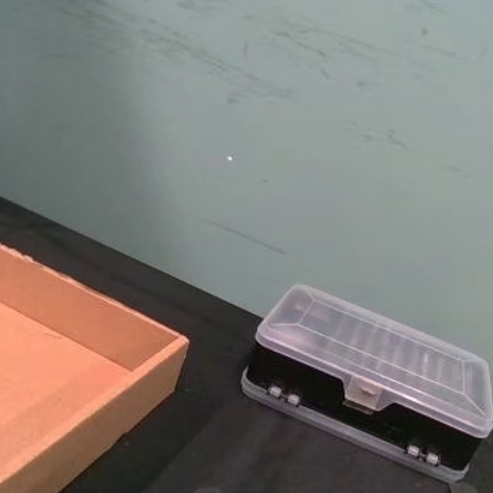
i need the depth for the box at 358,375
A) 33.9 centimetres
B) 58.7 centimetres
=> A) 33.9 centimetres
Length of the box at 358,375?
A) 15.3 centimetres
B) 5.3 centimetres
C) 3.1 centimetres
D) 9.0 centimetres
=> A) 15.3 centimetres
